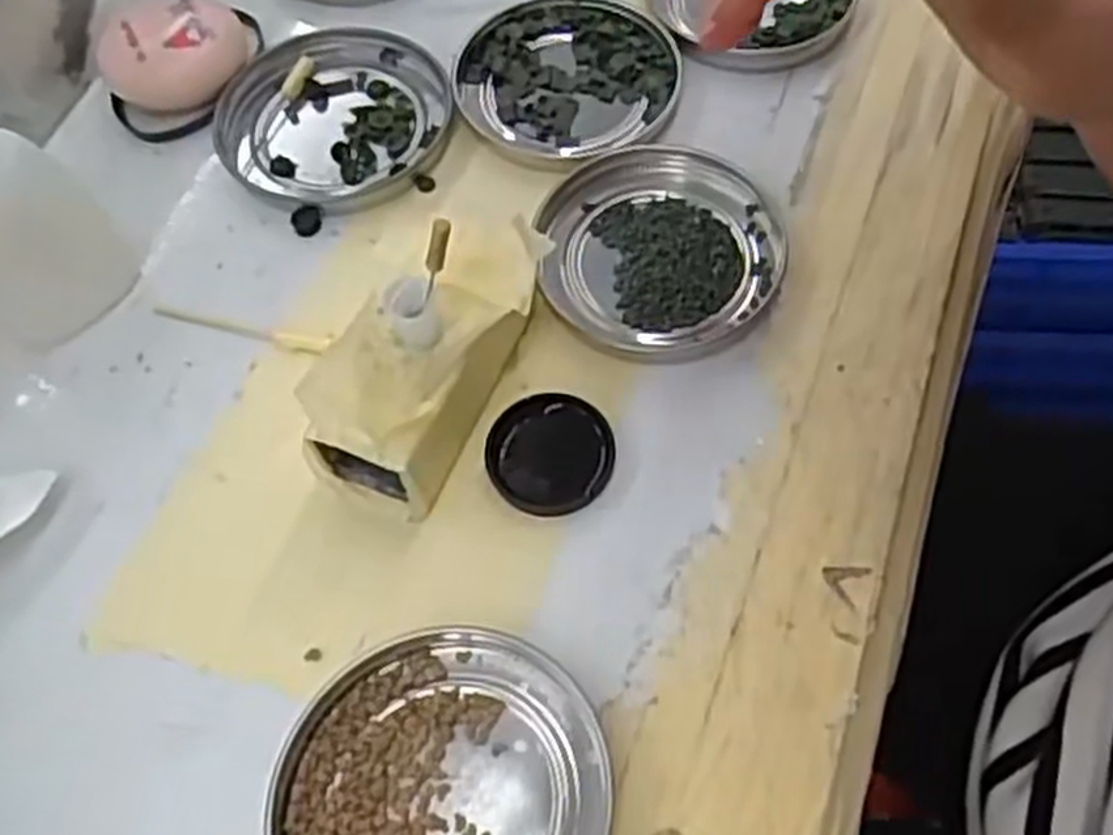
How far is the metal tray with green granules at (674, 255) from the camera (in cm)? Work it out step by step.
Endpoints: (537, 261), (786, 261)
Actual span ~ 7.9 cm
Apparent span = 786 - 537 = 249 px
Focal length ~ 1050 px
Depth = focal length * actual span / apparent span = 1050 * 7.9 / 249 = 33.3 cm
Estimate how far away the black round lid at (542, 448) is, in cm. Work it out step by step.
Endpoints: (483, 455), (616, 455)
Actual span ~ 3.8 cm
Apparent span = 616 - 483 = 133 px
Depth = focal length * actual span / apparent span = 1050 * 3.8 / 133 = 30.0 cm
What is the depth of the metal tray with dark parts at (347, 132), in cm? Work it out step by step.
Endpoints: (213, 121), (453, 121)
Actual span ~ 8.3 cm
Apparent span = 453 - 213 = 240 px
Depth = focal length * actual span / apparent span = 1050 * 8.3 / 240 = 36.3 cm
